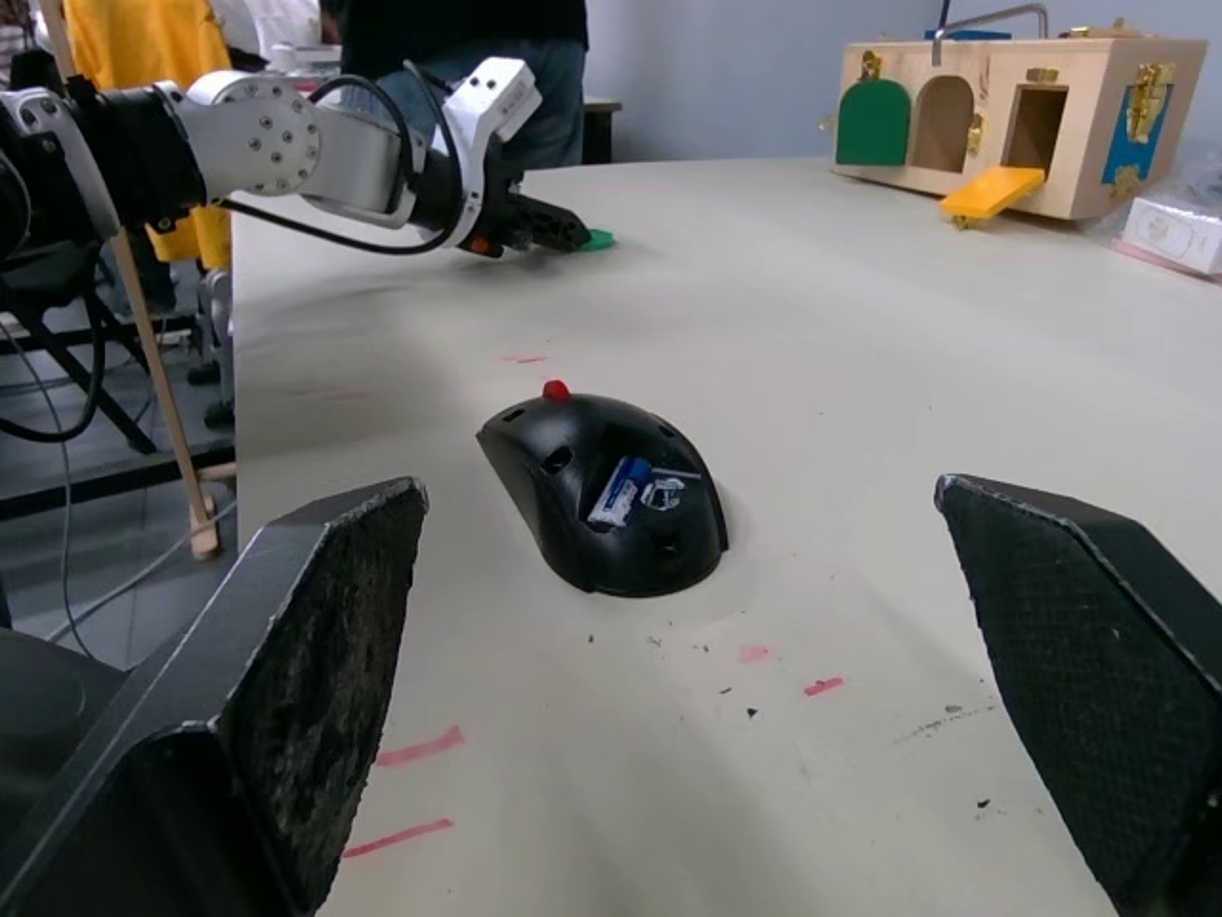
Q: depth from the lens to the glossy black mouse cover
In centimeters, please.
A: roughly 24.2 cm
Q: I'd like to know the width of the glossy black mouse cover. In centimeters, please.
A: roughly 6.1 cm
